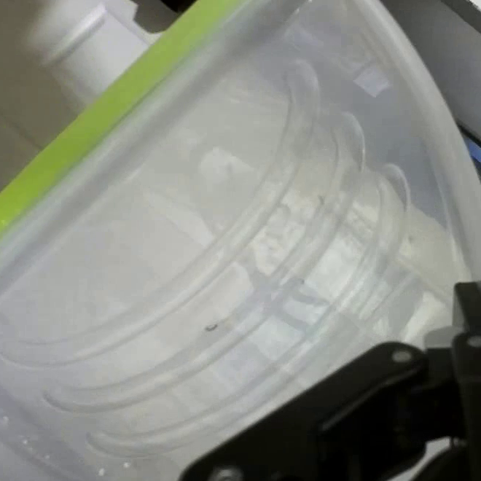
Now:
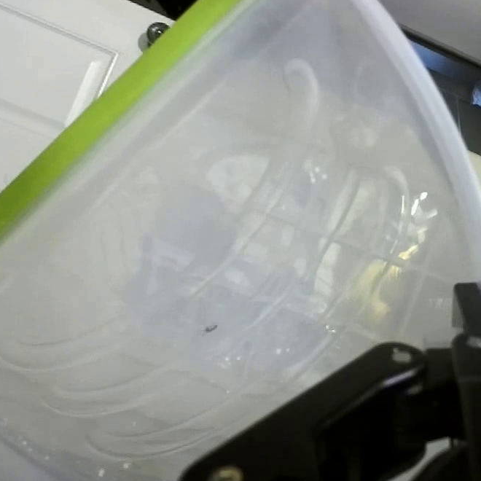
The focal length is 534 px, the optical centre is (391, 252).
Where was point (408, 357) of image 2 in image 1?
on the gripper
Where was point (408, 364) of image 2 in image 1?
on the gripper
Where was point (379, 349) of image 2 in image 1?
on the gripper
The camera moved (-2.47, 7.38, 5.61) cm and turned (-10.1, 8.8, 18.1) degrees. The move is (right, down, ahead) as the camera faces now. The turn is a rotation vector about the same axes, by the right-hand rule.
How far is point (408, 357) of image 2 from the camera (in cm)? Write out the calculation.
Same point in image 1: it moves with the camera, so can't triangulate
Depth by eye ≈ 11.8 cm
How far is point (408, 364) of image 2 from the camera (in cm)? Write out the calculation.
Same point in image 1: it moves with the camera, so can't triangulate
Depth by eye ≈ 11.6 cm
